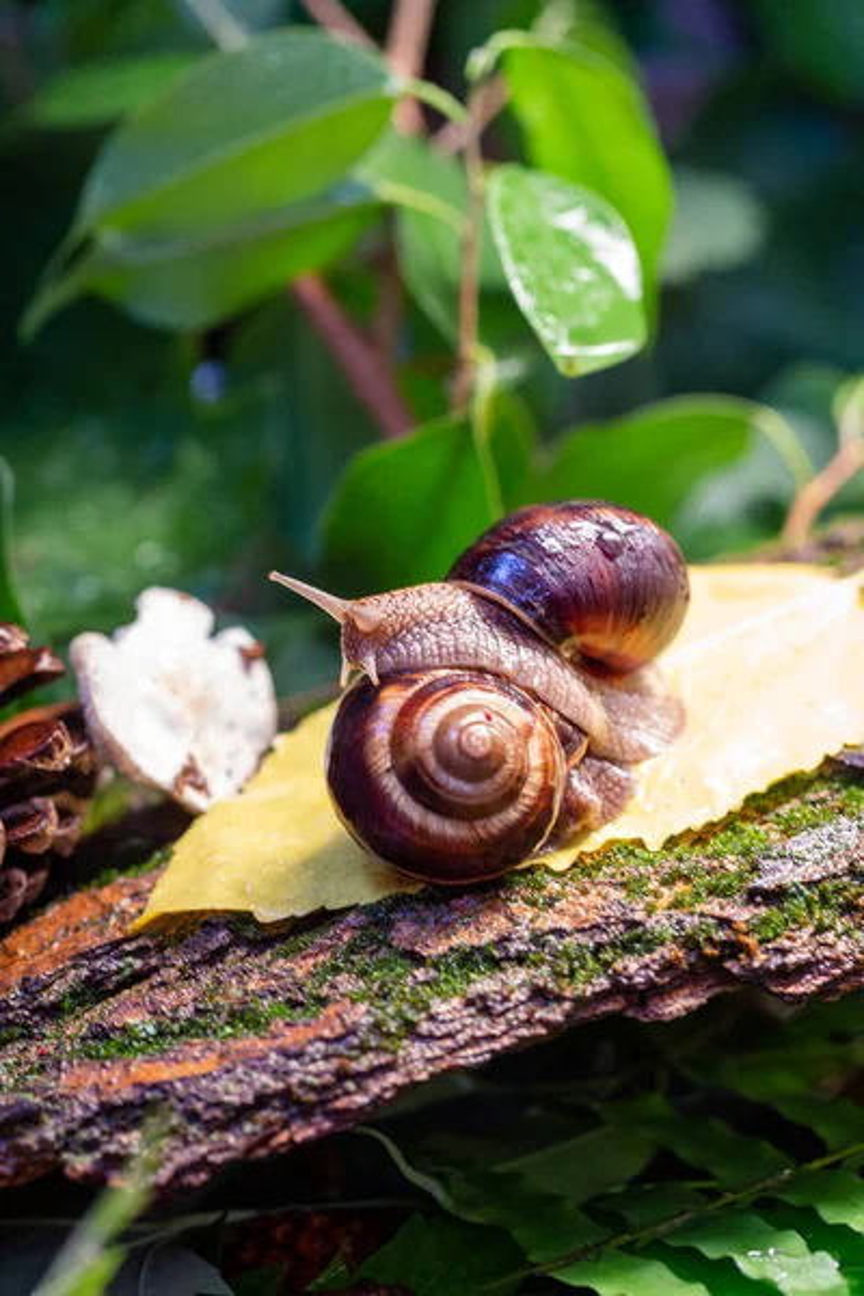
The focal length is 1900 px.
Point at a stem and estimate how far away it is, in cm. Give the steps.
Location: (469, 260)
Edges: (461, 411), (478, 87)
Size in pixels = √((478 - 461)² + (411 - 87)²) = 324 px
Actual size ≈ 5.9 cm
Depth = focal length · actual size / size in pixels = 1900 · 5.9 / 324 = 34.6 cm
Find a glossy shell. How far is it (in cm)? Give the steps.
Location: (586, 579)
Edges: (476, 543), (683, 612)
Size in pixels = √((683 - 476)² + (612 - 543)²) = 218 px
Actual size ≈ 3.2 cm
Depth = focal length · actual size / size in pixels = 1900 · 3.2 / 218 = 27.9 cm
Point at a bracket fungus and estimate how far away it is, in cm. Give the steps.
Location: (178, 698)
Edges: (122, 627), (243, 785)
Size in pixels = √((243 - 122)² + (785 - 627)²) = 199 px
Actual size ≈ 3.1 cm
Depth = focal length · actual size / size in pixels = 1900 · 3.1 / 199 = 29.6 cm
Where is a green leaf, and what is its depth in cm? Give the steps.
Location: (208, 262)
Edges: (27, 314), (376, 210)
Size in pixels = √((376 - 27)² + (314 - 210)²) = 364 px
Actual size ≈ 7.0 cm
Depth = focal length · actual size / size in pixels = 1900 · 7.0 / 364 = 36.5 cm
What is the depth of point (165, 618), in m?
0.305
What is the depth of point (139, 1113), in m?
0.246
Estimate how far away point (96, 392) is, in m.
0.433
